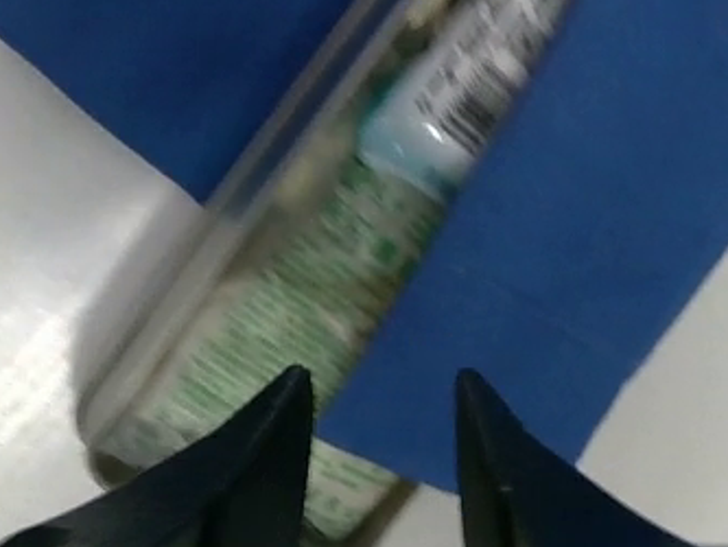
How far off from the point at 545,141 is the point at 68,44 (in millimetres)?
108

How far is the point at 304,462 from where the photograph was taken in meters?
0.143

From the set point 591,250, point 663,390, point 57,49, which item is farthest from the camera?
point 663,390

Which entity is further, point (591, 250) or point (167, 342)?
point (591, 250)

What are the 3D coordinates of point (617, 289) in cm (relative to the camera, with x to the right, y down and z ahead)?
(7.0, 0.5, 23.2)

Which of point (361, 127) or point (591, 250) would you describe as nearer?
point (361, 127)

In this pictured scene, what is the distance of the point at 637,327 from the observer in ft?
0.795

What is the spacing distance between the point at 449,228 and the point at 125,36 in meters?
0.085

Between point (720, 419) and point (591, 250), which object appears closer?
point (591, 250)

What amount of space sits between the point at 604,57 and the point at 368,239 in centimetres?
6.9

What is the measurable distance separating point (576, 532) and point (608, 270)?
0.157m

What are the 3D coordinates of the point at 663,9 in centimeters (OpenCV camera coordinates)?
(7.2, -6.3, 20.1)

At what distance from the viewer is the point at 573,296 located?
0.222 m

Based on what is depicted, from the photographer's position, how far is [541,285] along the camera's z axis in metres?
0.212

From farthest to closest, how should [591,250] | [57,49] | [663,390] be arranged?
[663,390], [591,250], [57,49]

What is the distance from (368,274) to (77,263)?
71 mm

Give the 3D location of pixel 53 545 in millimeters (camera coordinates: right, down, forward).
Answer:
(-26, 23, 73)

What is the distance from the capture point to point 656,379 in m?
0.295

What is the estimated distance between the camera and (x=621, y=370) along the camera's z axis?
246mm

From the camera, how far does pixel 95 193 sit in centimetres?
20.7

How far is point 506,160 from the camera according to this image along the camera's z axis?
0.192 metres

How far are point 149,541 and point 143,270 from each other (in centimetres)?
15.0

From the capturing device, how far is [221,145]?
0.212m
